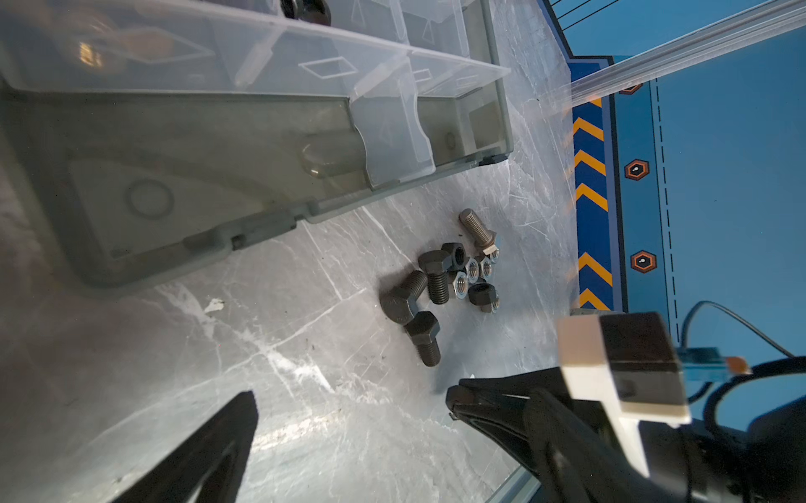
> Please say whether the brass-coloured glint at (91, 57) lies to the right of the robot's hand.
no
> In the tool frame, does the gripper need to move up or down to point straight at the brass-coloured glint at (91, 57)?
Move the gripper up.
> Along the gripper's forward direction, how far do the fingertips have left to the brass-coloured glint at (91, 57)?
Close to 4.2 cm.
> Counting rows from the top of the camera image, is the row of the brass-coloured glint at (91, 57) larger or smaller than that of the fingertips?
The row number is smaller for the brass-coloured glint at (91, 57).
